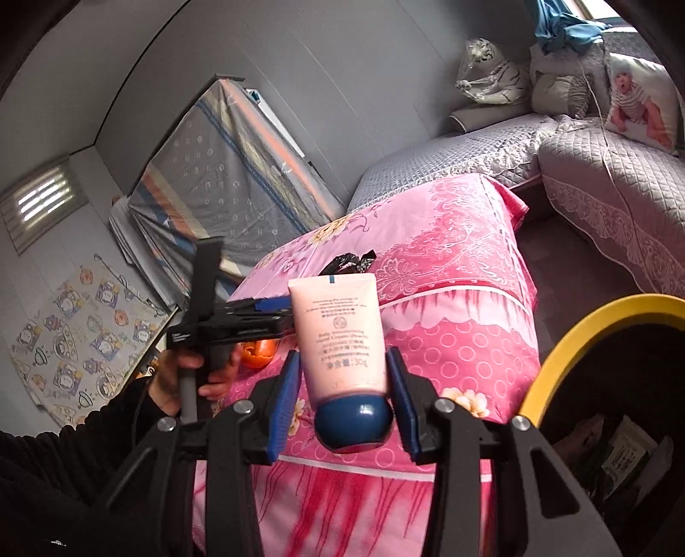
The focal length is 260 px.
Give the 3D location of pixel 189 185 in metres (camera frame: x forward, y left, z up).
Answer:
(1.582, 1.126, 0.772)

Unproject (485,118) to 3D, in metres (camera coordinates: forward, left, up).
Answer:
(1.210, -0.896, 1.084)

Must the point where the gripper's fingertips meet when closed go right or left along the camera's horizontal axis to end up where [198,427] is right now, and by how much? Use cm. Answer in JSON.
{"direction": "left", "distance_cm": 4.9}

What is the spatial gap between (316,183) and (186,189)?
0.99 metres

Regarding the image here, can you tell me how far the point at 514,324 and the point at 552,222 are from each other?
1.14 metres

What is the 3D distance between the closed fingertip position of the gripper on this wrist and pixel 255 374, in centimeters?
26.8

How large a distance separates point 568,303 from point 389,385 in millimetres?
928

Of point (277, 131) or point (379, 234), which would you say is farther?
point (277, 131)

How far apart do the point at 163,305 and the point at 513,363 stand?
9.980ft

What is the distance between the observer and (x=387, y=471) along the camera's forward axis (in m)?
0.15

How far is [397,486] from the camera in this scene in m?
0.14

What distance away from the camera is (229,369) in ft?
0.88

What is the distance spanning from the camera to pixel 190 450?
0.06 metres

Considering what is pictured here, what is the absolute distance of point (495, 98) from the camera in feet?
3.67

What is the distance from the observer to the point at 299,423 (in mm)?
227

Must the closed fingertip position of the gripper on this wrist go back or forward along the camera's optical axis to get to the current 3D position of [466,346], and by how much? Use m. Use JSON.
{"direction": "forward", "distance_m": 0.071}

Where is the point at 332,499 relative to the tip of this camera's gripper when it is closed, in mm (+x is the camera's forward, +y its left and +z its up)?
(18, 9, -115)

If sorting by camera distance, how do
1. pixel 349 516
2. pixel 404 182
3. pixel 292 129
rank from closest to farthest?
pixel 349 516, pixel 404 182, pixel 292 129

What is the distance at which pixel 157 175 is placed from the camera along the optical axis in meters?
1.55

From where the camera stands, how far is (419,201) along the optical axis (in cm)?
46.8

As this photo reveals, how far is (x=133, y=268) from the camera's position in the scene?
219.7cm

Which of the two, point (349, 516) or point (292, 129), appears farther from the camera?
point (292, 129)

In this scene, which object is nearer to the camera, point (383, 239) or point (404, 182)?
point (383, 239)

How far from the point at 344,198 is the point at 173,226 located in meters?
1.45

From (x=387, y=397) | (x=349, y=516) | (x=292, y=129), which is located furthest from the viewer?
(x=292, y=129)

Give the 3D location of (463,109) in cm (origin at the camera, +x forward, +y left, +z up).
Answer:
(131.5, -80.2, 121.7)

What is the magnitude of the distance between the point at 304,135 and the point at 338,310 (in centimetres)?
206.0
